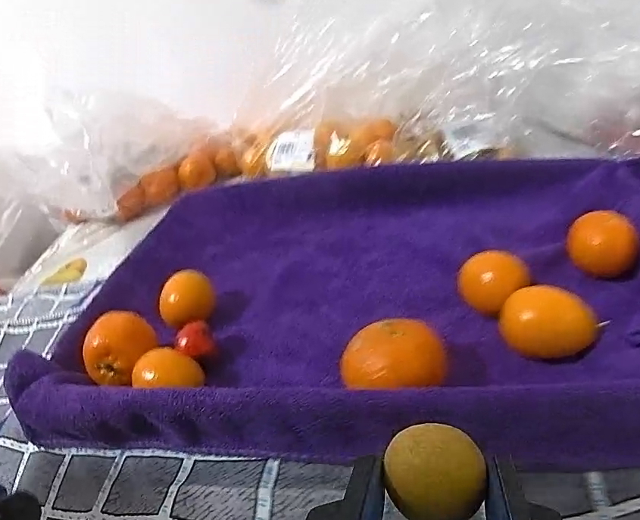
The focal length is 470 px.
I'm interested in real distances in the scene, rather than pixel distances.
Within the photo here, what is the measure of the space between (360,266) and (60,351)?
18.1 centimetres

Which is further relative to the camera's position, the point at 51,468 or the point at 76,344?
the point at 76,344

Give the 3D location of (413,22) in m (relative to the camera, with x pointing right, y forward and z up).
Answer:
(0.072, 0.386, 0.222)

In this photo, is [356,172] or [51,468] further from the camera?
[356,172]

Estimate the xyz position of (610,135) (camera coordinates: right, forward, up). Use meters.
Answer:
(0.213, 0.301, 0.107)

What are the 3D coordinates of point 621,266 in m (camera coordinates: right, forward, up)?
(0.154, 0.206, 0.002)

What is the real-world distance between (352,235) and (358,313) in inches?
3.33

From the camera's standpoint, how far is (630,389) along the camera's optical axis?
0.404 feet

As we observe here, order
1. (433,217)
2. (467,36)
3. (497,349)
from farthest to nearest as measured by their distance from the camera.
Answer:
(467,36) → (433,217) → (497,349)

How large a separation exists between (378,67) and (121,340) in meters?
0.317

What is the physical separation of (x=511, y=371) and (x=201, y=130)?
1.396 feet

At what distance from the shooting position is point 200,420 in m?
0.173

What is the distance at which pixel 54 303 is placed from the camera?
1.189 feet

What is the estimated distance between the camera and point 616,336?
175 millimetres

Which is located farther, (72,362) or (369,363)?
(72,362)

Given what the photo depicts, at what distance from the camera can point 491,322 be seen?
20.8 cm

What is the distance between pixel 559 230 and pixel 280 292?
0.563 feet

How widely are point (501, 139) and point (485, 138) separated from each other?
1.2 cm

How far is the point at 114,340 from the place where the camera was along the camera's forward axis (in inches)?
8.53

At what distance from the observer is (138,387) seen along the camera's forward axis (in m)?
0.183

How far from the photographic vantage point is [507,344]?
0.605 feet

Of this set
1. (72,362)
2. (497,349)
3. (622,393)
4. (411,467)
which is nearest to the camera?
(411,467)

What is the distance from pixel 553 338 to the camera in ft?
0.563
